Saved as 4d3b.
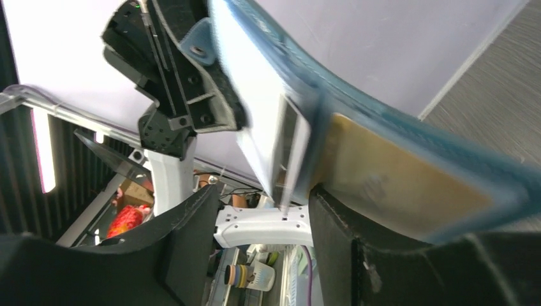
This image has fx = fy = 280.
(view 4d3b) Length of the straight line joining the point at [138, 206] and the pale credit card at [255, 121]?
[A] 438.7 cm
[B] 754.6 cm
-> A
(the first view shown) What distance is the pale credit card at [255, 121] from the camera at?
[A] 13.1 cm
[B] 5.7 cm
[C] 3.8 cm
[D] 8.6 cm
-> A
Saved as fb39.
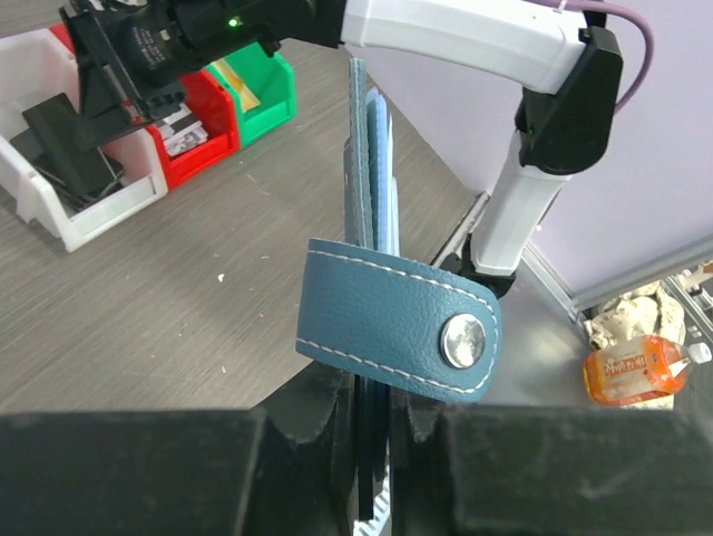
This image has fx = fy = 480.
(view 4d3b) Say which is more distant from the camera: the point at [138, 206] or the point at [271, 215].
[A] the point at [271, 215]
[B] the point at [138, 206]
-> B
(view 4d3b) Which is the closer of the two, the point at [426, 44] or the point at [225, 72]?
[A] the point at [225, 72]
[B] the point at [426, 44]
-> A
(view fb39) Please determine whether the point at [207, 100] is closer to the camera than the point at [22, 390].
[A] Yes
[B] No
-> B
